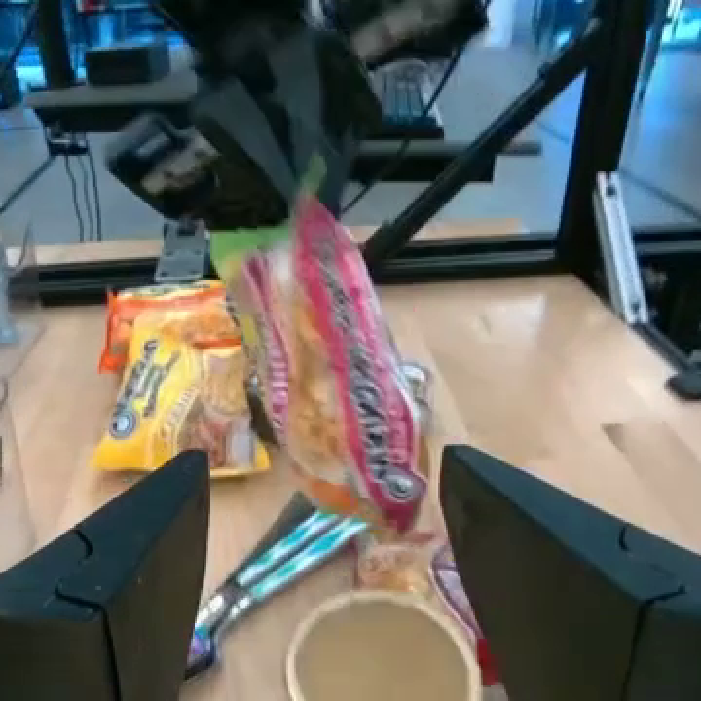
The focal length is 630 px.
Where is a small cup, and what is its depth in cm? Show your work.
Pixel: (380, 649)
Edges: (291, 646), (468, 646)
Span in pixels = 468 - 291 = 177 px
Real span ~ 5.4 cm
Distance from the camera = focal length * real span / span in pixels = 630 * 5.4 / 177 = 19.2 cm
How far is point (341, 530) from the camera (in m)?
0.37
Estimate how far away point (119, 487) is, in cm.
42.6
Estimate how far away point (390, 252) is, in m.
0.64
